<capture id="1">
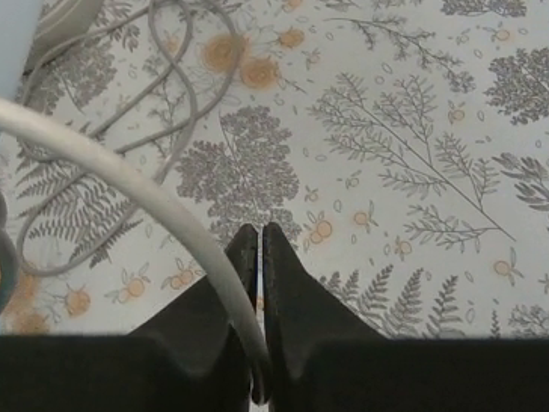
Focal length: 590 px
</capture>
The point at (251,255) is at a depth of 121 millimetres.
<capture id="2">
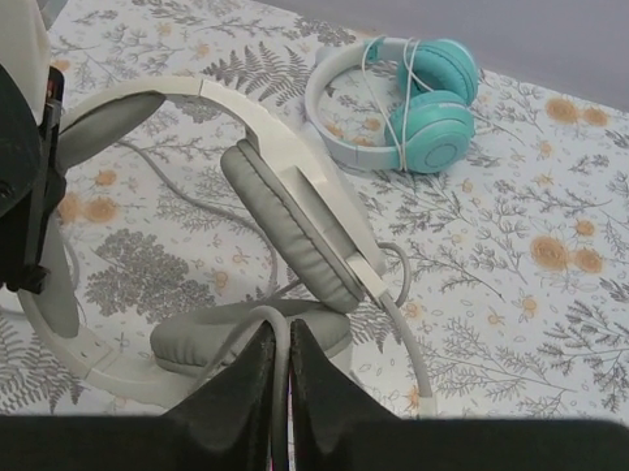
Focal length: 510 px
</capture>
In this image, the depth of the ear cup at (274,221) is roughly 269 millimetres.
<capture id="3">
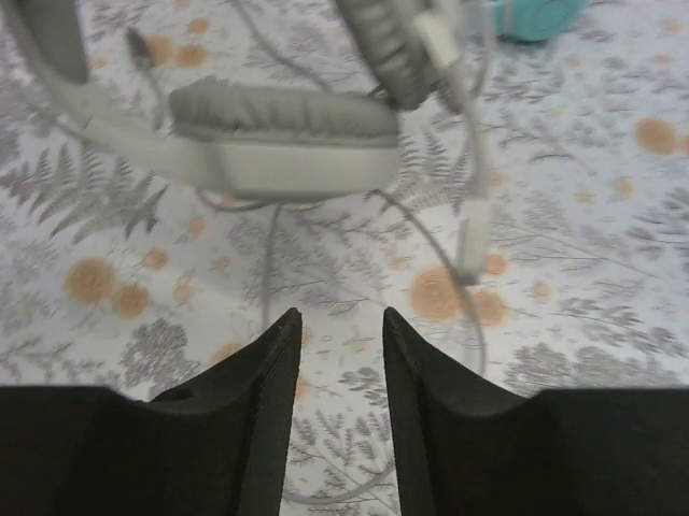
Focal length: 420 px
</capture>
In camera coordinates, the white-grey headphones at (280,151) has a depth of 177 millimetres.
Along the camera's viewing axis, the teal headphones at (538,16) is 382 millimetres out.
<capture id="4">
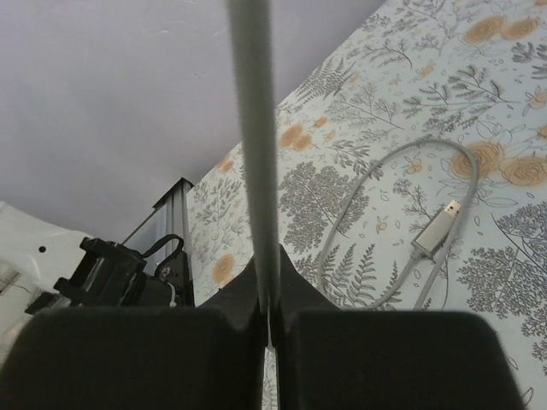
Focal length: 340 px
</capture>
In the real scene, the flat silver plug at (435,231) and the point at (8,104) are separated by 653 millimetres, point to point.
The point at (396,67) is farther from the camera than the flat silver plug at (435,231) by 162 millimetres.
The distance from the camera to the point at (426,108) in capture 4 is 351 millimetres.
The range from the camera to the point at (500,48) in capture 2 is 656 millimetres.
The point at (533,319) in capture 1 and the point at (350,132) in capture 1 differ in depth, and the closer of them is the point at (533,319) in capture 1.
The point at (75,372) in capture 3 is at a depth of 330 millimetres.
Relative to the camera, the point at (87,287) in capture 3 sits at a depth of 350 millimetres.
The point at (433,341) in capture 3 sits 339 millimetres from the camera.
